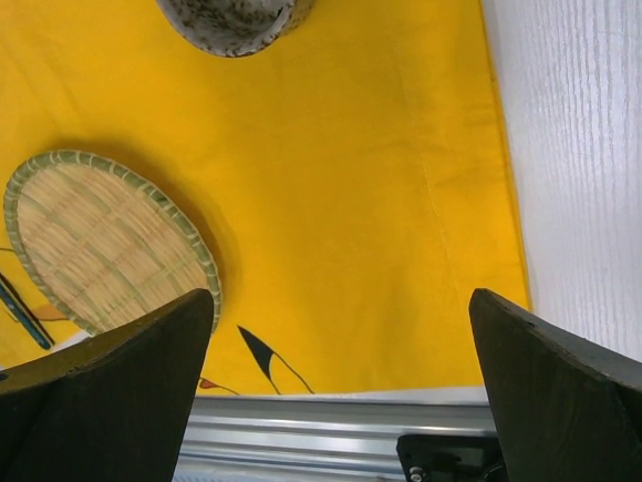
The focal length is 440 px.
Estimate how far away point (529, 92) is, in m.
0.21
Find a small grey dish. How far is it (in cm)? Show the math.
Location: (231, 10)
Opposite edges: (163, 11), (309, 11)
Size in the image = 309 - 163 = 146 px
Real size ≈ 6.6 cm
Distance from the camera = focal length · real size / size in the image = 440 · 6.6 / 146 = 19.9 cm
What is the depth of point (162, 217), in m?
0.29
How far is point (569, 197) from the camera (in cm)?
22.9
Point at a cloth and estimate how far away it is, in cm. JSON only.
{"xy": [334, 160], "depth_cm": 25.1}
